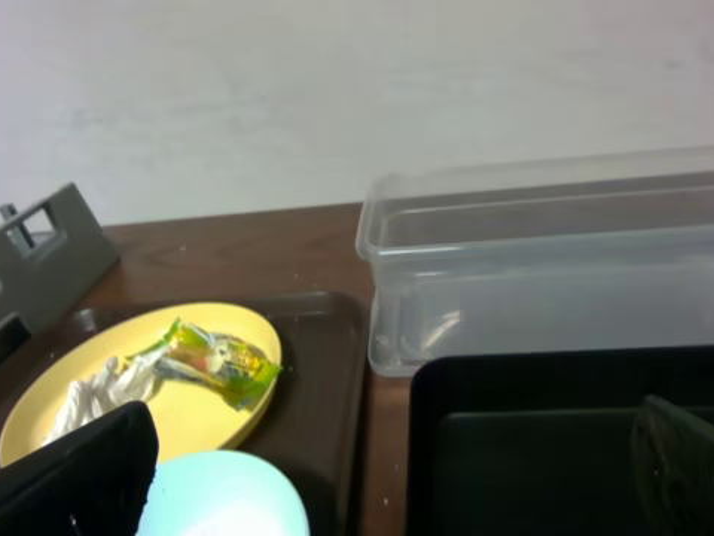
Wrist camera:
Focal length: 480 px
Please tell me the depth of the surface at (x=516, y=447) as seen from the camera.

It's roughly 27.4 cm from the lens.

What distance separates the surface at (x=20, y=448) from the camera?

Looks like 32.1 cm.

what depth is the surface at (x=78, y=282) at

Looks like 51.3 cm.

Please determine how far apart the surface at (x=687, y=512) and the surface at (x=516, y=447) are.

~21.4 cm

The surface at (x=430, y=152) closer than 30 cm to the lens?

No.

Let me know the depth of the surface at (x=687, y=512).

Roughly 7.4 cm.

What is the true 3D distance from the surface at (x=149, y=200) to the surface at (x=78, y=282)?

I'd say 17.2 cm.

